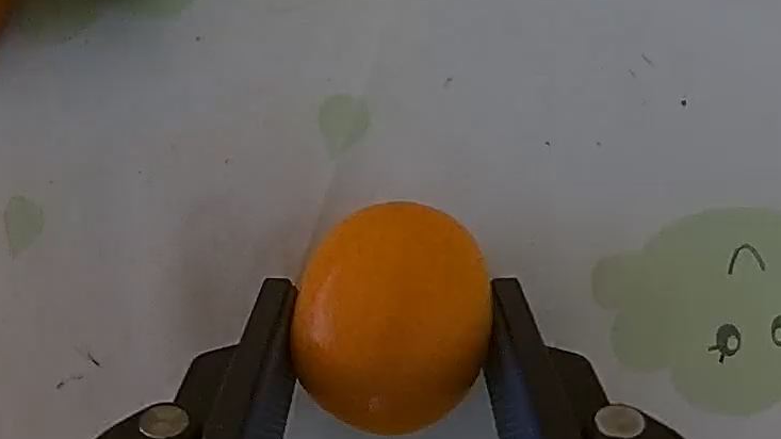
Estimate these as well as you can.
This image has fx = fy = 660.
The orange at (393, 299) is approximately 0.032 meters in width.
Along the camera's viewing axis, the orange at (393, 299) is 0.096 meters out.
